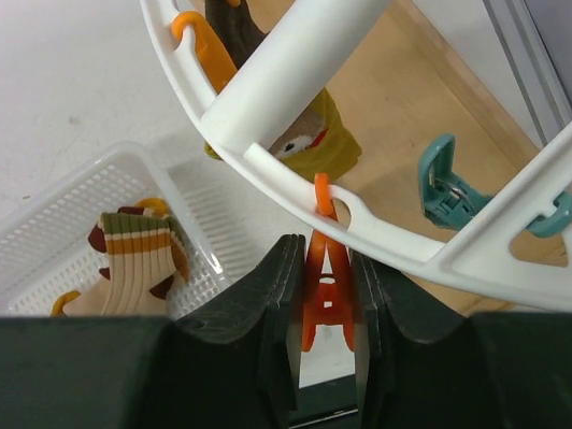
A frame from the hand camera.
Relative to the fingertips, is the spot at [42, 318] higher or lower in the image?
Lower.
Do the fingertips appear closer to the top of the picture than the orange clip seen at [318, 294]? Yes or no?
Yes.
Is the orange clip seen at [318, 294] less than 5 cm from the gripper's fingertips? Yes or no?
Yes.
